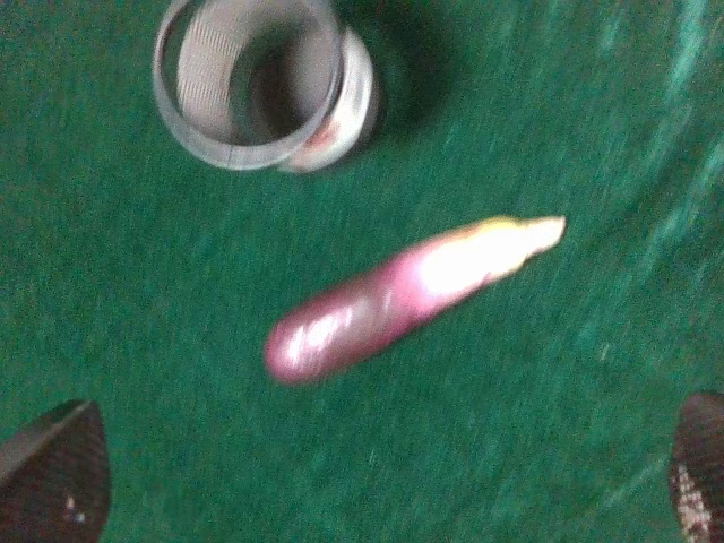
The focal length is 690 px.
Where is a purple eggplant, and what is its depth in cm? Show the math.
Location: (396, 298)
Opposite edges: (266, 367), (549, 217)
Span in the image = √((549 - 266)² + (367 - 217)²) = 320 px
Physical span ≈ 17.0 cm
Depth = focal length × physical span / span in the image = 690 × 17.0 / 320 = 36.7 cm
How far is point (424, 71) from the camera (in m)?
0.374
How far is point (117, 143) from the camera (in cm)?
42.3
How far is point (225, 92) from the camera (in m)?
0.344
